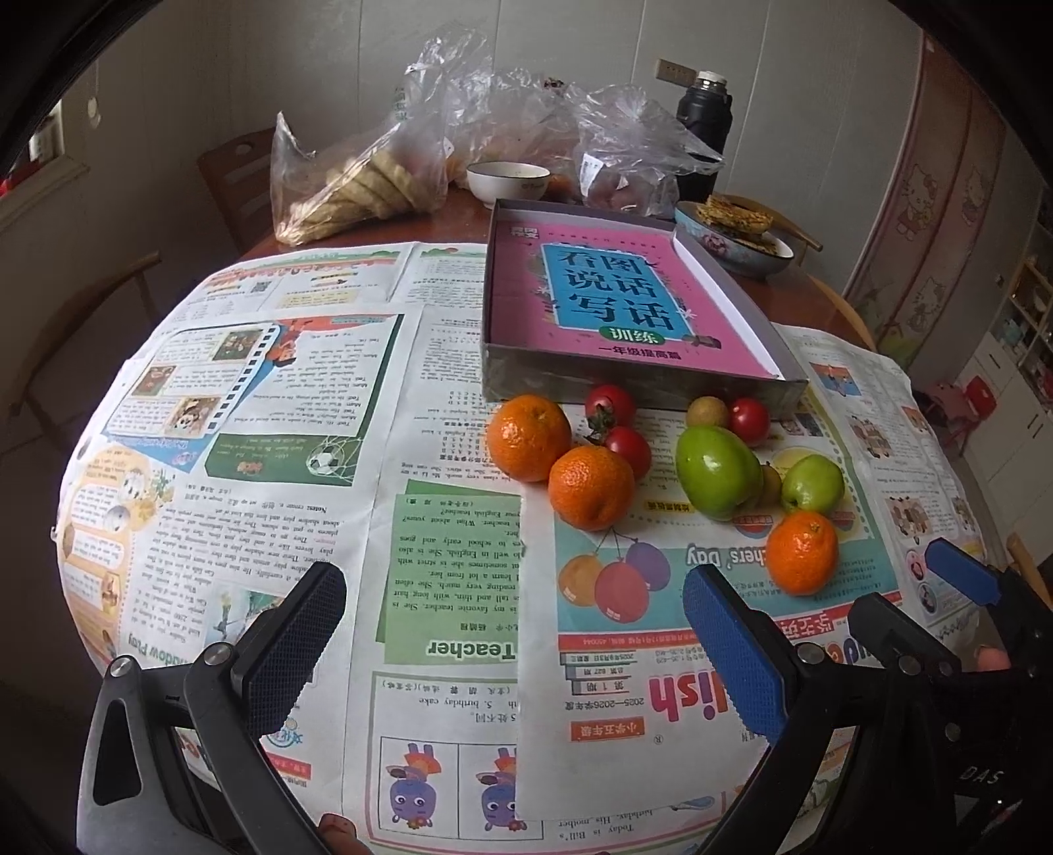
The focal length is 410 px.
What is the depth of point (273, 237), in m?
0.423
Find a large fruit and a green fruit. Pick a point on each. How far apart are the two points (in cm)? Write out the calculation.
Large fruit: pixel (528, 431), depth: about 18.6 cm
Green fruit: pixel (722, 479), depth: about 17.8 cm
Gap across the image: about 9.6 cm
Depth gap = 18.6 - 17.8 = 0.8 cm
Distance = sqrt(gap across the image^2 + depth gap^2) = sqrt(9.6^2 + 0.8^2) = 9.6 cm
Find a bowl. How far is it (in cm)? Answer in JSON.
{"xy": [499, 179], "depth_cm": 42.6}
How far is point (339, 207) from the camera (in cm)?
38.6
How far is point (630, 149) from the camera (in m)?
0.412
